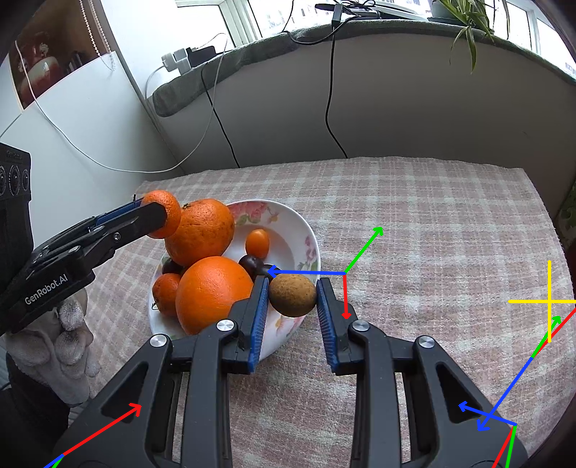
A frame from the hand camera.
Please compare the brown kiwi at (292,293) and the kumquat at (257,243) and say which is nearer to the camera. The brown kiwi.
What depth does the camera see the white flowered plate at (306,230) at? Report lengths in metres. It's about 0.188 meters away.
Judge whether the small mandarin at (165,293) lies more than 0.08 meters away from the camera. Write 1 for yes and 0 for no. 1
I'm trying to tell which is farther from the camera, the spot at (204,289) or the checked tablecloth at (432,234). Looks like the checked tablecloth at (432,234).
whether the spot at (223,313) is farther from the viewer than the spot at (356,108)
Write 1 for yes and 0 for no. 0
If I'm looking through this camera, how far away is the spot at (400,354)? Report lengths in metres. It's 0.064 meters away.
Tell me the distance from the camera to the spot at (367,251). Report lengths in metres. About 0.194 meters.
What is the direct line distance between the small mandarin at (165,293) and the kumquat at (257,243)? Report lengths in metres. I'd say 0.097 meters.
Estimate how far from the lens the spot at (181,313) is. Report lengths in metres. Close to 0.135 meters.
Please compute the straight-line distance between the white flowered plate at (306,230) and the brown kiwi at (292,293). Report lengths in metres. About 0.087 meters apart.
